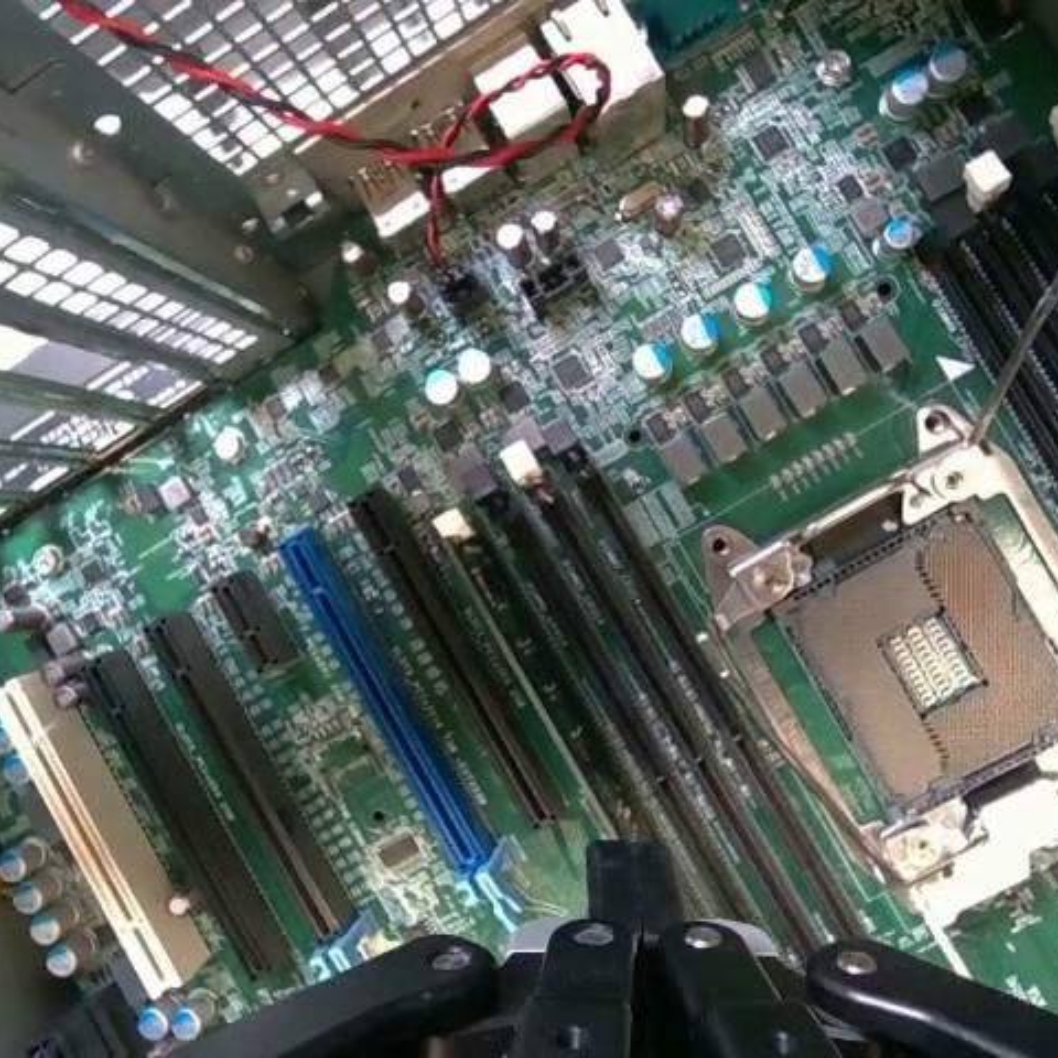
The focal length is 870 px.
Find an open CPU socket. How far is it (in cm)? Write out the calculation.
Position in the image: (935, 664)
Edge pixels: (846, 504), (1049, 857)
Span in pixels = √((1049 − 846)² + (857 − 504)²) = 407 px
Physical span ≈ 9.1 cm
Depth = focal length × physical span ÷ span in pixels = 870 × 9.1 ÷ 407 = 19.5 cm
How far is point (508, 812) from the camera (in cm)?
21.4
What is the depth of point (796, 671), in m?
0.20
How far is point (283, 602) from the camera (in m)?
0.22
